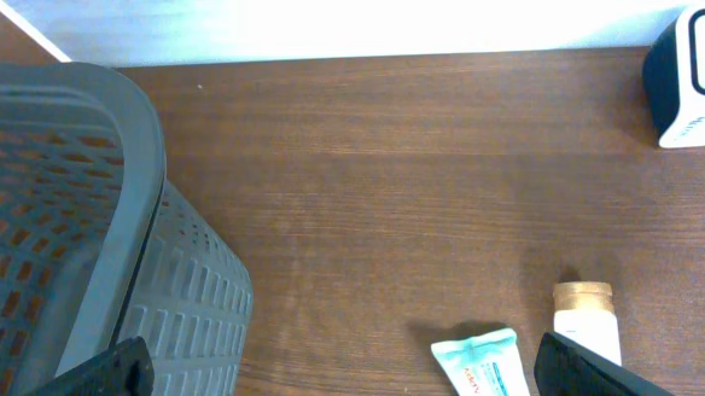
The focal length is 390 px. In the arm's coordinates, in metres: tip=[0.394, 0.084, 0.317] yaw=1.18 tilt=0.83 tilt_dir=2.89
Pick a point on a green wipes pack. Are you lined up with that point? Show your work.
Green wipes pack: pixel (481, 362)
Where the gripper would land if lowered vertically: (390, 365)
Gap right in the image: about 0.084 m
Gap up in the image: about 0.003 m
Image right, in the arm's axes = (cos(yaw), sin(yaw)) = (cos(1.18), sin(1.18)) = (0.381, 0.925)
Image up, in the arm's axes = (-sin(yaw), cos(yaw)) = (-0.925, 0.381)
Move = gap right * image right + gap up * image up = 0.084 * (0.381, 0.925) + 0.003 * (-0.925, 0.381) = (0.029, 0.079) m
Target = tip + move = (0.394, 0.084) + (0.029, 0.079) = (0.423, 0.163) m
Distance to move = sqrt(0.029^2 + 0.079^2) = 0.084 m
Lined up (within 0.02 m)? 0.084 >= 0.02, so no
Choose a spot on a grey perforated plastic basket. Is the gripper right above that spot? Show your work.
Grey perforated plastic basket: pixel (64, 187)
Where the gripper would land if lowered vertically: (390, 365)
Gap right in the image: about -0.275 m
Gap up in the image: about 0.141 m
Image right, in the arm's axes = (cos(yaw), sin(yaw)) = (cos(1.18), sin(1.18)) = (0.381, 0.925)
Image up, in the arm's axes = (-sin(yaw), cos(yaw)) = (-0.925, 0.381)
Move = gap right * image right + gap up * image up = -0.275 * (0.381, 0.925) + 0.141 * (-0.925, 0.381) = (-0.235, -0.201) m
Target = tip + move = (0.394, 0.084) + (-0.235, -0.201) = (0.159, -0.117) m
Distance to move = sqrt((-0.235)^2 + (-0.201)^2) = 0.309 m
Lined up (within 0.02 m)? 0.309 >= 0.02, so no
